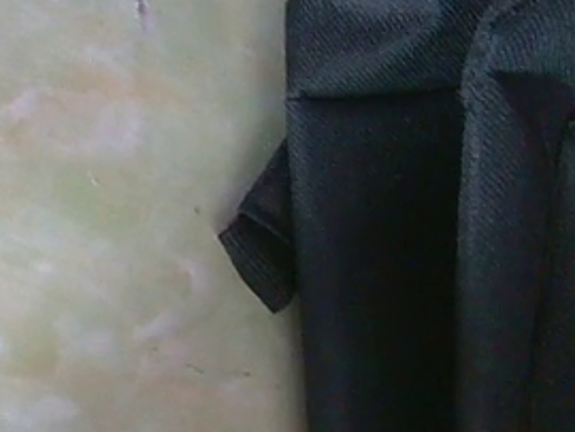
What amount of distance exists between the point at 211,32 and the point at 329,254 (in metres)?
0.06

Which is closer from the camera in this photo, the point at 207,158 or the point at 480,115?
the point at 480,115

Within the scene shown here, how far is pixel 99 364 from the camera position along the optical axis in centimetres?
19.5

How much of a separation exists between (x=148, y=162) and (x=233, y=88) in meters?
0.03

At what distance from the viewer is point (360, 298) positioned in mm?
214

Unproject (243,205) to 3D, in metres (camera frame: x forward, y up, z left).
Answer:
(0.216, 0.003, 0.012)

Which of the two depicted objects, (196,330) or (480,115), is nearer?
(480,115)

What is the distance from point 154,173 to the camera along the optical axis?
201mm

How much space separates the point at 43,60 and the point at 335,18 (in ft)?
0.23

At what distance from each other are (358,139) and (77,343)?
0.08m

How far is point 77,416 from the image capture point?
7.60 inches

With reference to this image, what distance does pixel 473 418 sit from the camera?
0.624ft

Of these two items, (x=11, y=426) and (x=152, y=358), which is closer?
(x=11, y=426)

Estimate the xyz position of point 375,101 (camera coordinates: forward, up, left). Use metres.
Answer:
(0.208, 0.028, -0.021)

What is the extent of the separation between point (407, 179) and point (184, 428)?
84 millimetres

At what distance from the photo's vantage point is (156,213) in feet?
0.66

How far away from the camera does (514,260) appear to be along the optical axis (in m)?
0.18

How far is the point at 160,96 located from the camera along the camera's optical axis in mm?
200

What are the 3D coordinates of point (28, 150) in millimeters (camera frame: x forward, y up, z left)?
(180, 15, 57)

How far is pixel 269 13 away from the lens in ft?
0.71
